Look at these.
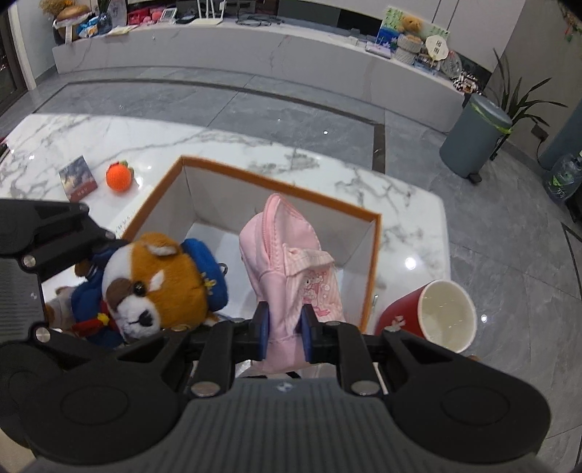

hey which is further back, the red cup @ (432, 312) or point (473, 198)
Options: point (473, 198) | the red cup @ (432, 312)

point (473, 198)

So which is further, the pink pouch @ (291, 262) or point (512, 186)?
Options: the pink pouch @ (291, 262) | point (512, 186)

point (512, 186)

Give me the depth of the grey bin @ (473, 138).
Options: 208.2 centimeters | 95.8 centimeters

95.8 centimeters

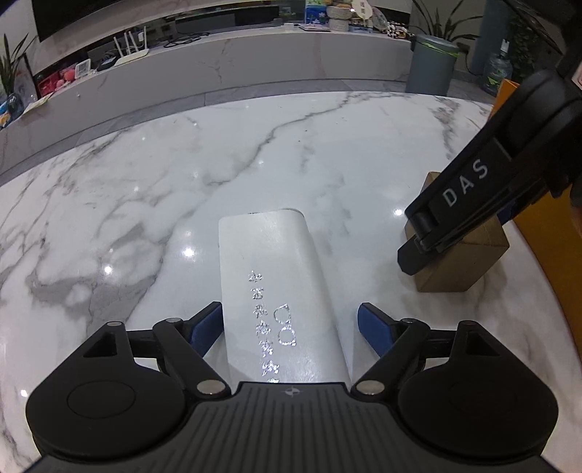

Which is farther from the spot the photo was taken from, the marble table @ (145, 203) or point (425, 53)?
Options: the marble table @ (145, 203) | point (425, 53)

point (425, 53)

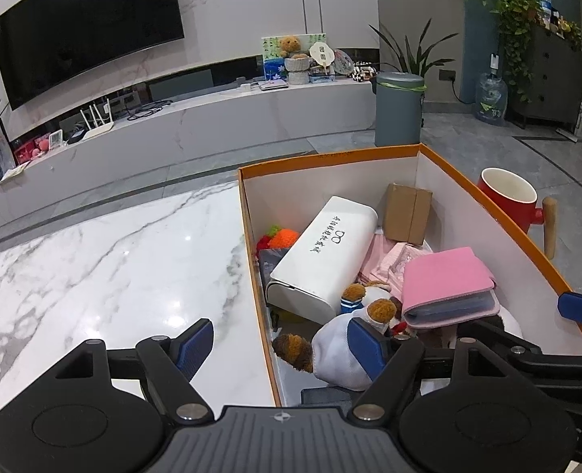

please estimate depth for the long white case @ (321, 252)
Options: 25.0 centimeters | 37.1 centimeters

25.0 centimeters

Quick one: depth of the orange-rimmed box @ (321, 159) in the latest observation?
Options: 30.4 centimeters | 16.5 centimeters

30.4 centimeters

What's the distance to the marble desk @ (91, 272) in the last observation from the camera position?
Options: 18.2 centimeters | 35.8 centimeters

35.8 centimeters

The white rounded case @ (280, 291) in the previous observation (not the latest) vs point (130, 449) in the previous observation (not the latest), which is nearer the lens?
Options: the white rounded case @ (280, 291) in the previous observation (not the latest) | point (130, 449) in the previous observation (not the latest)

point (130, 449) in the previous observation (not the latest)

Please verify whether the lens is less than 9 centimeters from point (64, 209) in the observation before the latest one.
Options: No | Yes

No

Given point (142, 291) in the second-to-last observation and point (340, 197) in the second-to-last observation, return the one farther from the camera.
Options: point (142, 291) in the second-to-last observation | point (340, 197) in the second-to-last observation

point (340, 197) in the second-to-last observation

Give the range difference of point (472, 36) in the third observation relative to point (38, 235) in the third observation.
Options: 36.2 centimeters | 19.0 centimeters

36.2 centimeters

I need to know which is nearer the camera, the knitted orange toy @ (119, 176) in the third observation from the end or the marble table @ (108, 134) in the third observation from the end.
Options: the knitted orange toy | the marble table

the knitted orange toy

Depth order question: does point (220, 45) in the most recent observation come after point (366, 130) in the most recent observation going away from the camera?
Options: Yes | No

No

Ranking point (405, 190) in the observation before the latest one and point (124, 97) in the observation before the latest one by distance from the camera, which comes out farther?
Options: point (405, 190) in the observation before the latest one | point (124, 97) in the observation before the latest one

point (124, 97) in the observation before the latest one

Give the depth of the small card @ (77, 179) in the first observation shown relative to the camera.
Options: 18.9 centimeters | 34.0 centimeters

34.0 centimeters

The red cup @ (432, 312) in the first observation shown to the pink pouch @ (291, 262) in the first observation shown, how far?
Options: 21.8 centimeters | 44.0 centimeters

21.8 centimeters

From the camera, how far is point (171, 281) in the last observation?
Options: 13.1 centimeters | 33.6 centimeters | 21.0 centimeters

33.6 centimeters

